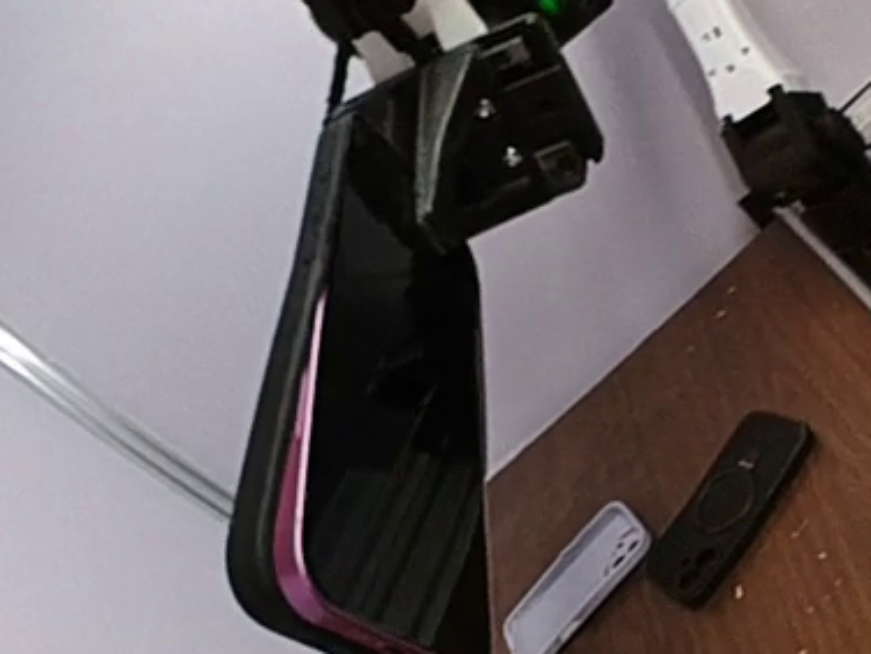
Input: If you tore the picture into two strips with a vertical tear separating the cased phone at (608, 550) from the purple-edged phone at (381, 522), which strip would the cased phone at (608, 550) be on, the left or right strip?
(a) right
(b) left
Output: a
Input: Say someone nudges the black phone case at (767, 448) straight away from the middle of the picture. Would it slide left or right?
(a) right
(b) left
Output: a
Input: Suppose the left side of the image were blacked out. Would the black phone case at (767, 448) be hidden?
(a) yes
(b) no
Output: b
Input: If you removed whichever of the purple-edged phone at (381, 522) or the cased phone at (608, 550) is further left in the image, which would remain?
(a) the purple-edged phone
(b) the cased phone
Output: b
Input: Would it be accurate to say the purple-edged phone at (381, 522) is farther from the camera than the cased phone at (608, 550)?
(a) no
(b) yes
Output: a
